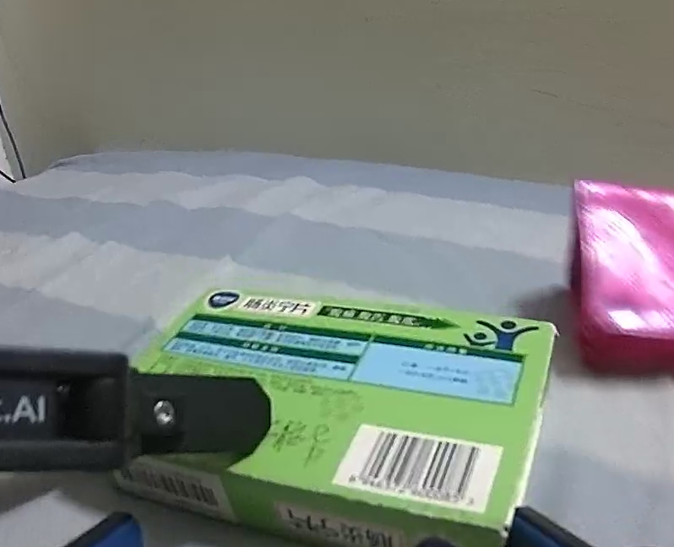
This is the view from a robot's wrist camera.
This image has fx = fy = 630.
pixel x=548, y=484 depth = 5.5 in
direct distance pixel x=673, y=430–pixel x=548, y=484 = 1.7 in
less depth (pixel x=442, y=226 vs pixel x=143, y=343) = pixel x=143, y=343
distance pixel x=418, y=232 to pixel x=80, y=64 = 16.9 in
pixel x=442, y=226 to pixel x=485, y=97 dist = 5.3 in
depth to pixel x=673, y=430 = 5.9 in
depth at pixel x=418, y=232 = 11.4 in
